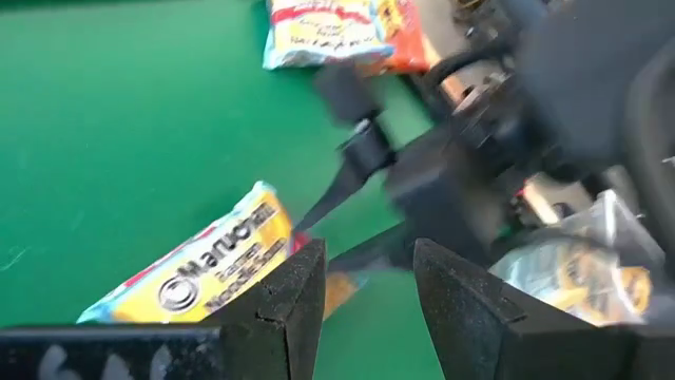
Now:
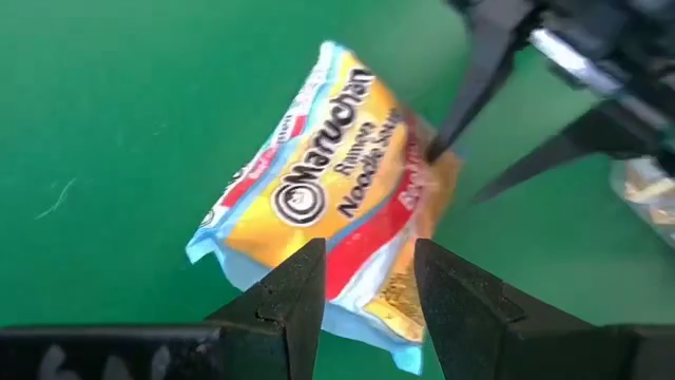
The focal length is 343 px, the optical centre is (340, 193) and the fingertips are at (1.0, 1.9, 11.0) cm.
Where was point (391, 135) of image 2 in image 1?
[271, 258]
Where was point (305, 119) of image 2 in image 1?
[214, 229]
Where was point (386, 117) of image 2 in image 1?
[273, 243]
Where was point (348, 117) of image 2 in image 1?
[244, 235]
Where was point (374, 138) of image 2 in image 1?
[258, 256]
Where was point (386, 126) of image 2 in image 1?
[271, 249]
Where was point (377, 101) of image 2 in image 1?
[272, 229]
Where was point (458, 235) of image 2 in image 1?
[332, 341]
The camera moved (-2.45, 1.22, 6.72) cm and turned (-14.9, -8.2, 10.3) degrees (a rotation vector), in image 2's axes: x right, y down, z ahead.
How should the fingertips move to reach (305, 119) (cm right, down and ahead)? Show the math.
In image 1: (214, 229)
Lens distortion: small
Corrected for the turn = (214, 229) rotated by (14.9, 8.2, -10.3) degrees = (268, 157)
Disparity in y = 157 − 119 = 38 px
Pixels from centre = 157 − 193 = -36 px
Depth = (focal length × move down − pixels from centre × move ahead) ÷ disparity = (343 × 1.22 − (-36) × 6.72) ÷ 38 = (418.46 − (-241.92)) ÷ 38 = 660.38 ÷ 38 = 17.4 cm
Right of the camera = (x − centre x) × depth ÷ focal length = (305 − 340) × 17.4 ÷ 343 = -1.8 cm
Down from the camera = (y − centre y) × depth ÷ focal length = (119 − 193) × 17.4 ÷ 343 = -3.8 cm
From the fingertips = (right, down, depth) − fingertips = (-1.8, -3.8, 17.4) − (1.0, 1.9, 11.0) = (-2.8, -5.7, 6.4) cm
If I closed now, would that point be between the fingertips? no
